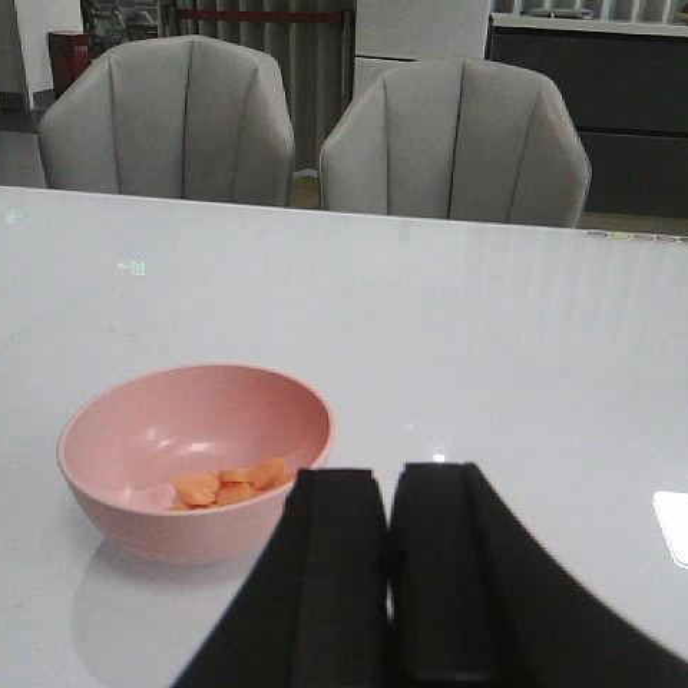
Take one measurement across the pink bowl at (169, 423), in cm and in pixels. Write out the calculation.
True span ≈ 12.3 cm
Edges: (59, 463), (324, 463)
Span in the image = 324 − 59 = 265 px
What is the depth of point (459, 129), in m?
1.328
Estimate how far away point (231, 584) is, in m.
0.345
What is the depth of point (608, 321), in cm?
65.4
